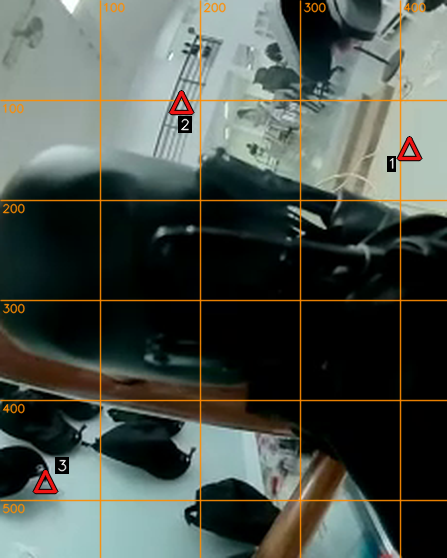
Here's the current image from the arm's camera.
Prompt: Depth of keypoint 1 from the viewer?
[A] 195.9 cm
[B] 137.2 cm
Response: [A]

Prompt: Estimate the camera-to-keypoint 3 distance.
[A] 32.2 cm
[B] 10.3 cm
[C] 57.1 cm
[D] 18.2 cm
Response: [C]

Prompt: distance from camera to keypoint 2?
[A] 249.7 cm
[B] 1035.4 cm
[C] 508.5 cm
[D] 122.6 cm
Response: [C]

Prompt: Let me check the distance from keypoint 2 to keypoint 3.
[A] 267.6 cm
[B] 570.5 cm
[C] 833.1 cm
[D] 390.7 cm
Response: [B]

